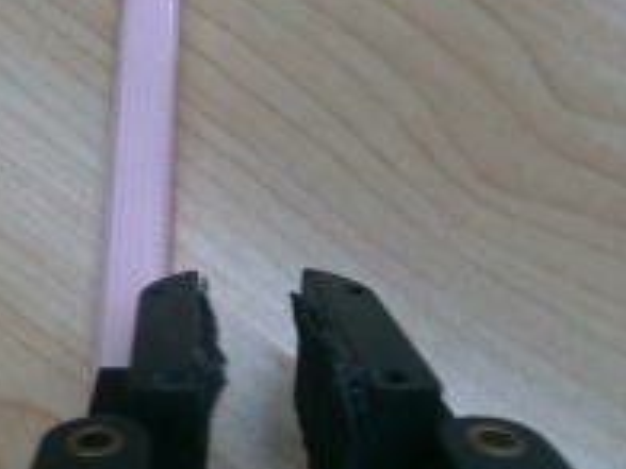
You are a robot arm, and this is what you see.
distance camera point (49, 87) Point (49, 87) has a depth from the camera of 14.5 cm.
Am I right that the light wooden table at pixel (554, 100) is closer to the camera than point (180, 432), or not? No
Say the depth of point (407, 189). The camera is separated from point (407, 189) by 14.3 cm.
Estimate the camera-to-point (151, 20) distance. The camera sees point (151, 20) at a depth of 15.4 cm.
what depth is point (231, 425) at Point (231, 425) is at a depth of 11.9 cm.
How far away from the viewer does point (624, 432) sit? Along the camera's viewing axis, point (624, 432) is 12.7 cm out.
